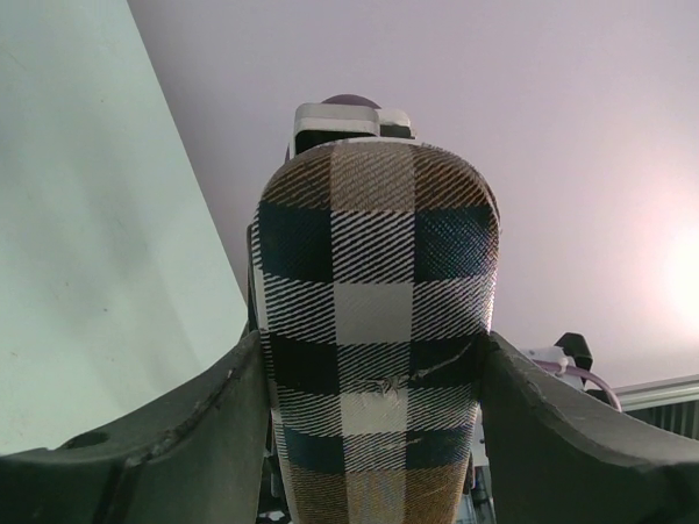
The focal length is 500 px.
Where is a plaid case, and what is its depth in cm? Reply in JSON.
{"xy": [375, 227], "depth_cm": 11.7}
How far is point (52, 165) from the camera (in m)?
0.398
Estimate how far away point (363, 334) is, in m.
0.126
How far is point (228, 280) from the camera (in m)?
0.712
